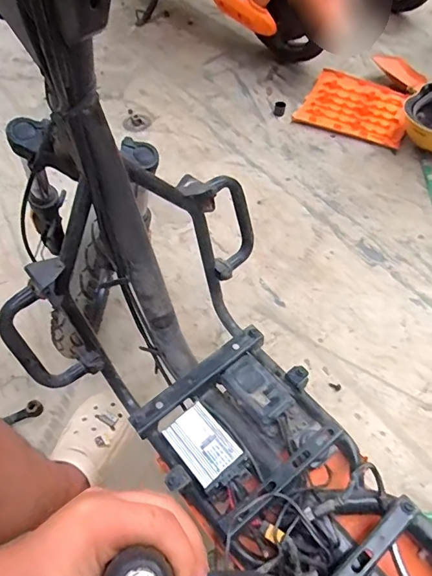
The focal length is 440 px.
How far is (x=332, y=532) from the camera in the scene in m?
0.521

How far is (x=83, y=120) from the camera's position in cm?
41.0

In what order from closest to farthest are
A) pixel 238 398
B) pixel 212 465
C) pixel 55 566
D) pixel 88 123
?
pixel 55 566, pixel 88 123, pixel 212 465, pixel 238 398

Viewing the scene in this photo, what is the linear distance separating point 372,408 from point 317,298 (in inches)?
10.65

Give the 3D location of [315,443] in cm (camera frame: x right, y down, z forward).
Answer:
(13.3, 20.8, 58.7)

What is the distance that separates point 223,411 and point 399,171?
0.959m

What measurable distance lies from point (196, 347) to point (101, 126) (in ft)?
2.003

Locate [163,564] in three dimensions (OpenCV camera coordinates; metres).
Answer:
(-0.027, 0.144, 0.229)

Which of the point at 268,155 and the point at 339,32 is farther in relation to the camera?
the point at 339,32

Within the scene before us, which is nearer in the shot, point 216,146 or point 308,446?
point 308,446

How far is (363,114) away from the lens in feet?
4.452

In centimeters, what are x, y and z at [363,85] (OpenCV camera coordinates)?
(47.7, -65.5, 142.3)

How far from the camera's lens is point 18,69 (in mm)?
1522

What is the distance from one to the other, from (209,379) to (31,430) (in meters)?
0.440

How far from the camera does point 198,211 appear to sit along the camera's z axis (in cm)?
56.6

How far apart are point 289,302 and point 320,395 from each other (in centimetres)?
22.5

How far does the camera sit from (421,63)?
1.540m

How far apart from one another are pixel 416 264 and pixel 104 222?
0.860m

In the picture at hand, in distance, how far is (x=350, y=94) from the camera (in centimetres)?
139.7

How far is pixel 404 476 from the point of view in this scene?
2.686 ft

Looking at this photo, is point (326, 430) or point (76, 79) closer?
point (76, 79)

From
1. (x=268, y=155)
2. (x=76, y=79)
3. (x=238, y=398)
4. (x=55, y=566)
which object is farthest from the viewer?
(x=268, y=155)

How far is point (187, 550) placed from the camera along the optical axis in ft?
0.818
